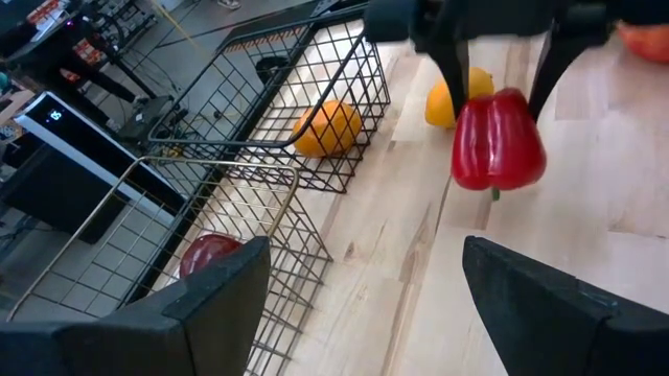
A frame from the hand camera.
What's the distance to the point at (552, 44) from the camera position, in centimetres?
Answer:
20.5 cm
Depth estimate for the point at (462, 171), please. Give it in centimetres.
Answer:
26.1 cm
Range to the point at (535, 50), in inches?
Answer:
16.1 in
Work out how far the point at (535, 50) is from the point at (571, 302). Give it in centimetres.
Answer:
44.1 cm
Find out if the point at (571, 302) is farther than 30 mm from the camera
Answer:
yes
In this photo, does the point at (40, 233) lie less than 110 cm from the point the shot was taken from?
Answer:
no
